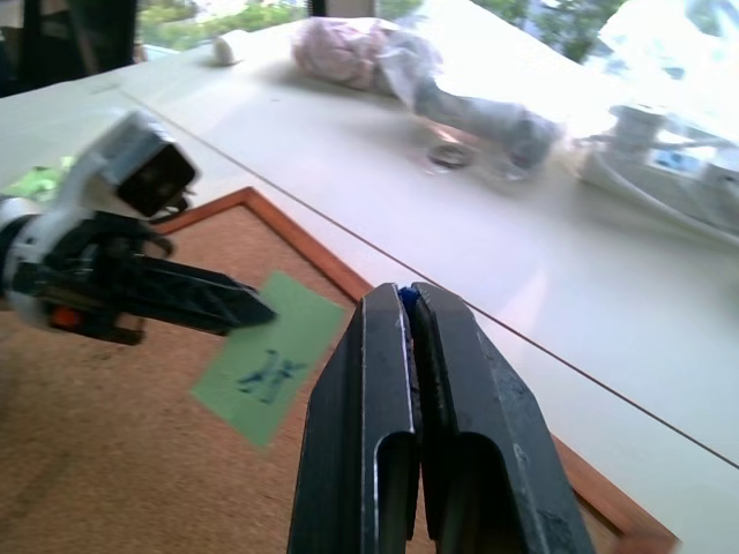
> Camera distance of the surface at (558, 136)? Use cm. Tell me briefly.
From the lens, the surface at (558, 136) is about 38.1 cm away.
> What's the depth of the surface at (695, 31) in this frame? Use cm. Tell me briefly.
In this image, the depth of the surface at (695, 31) is roughly 32.0 cm.
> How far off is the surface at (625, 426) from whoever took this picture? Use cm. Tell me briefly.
From where the picture was taken, the surface at (625, 426) is about 26.1 cm away.
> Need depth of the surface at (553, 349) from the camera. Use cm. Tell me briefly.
The surface at (553, 349) is at a depth of 30.2 cm.
